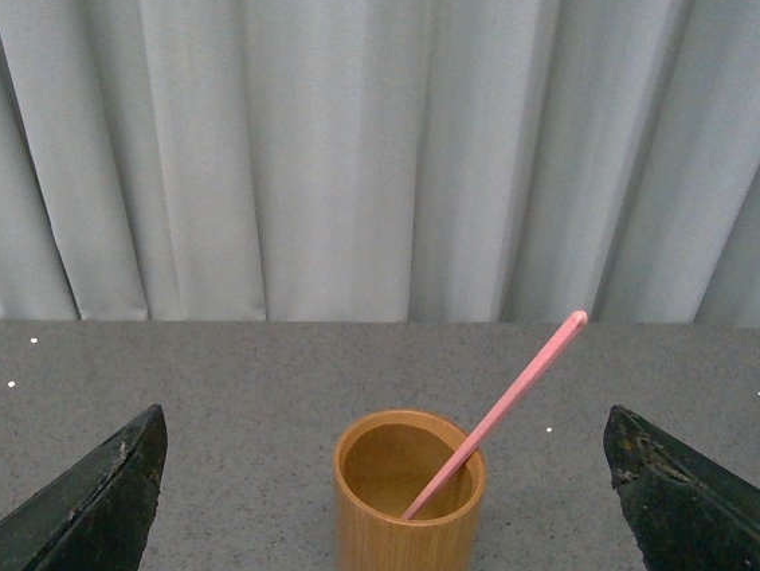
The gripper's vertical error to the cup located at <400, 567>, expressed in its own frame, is 17.9 cm down.
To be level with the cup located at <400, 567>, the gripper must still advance 8.7 cm.
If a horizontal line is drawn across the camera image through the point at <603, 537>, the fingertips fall above it.
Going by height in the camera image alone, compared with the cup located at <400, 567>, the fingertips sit higher.
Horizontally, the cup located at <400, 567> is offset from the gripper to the right.
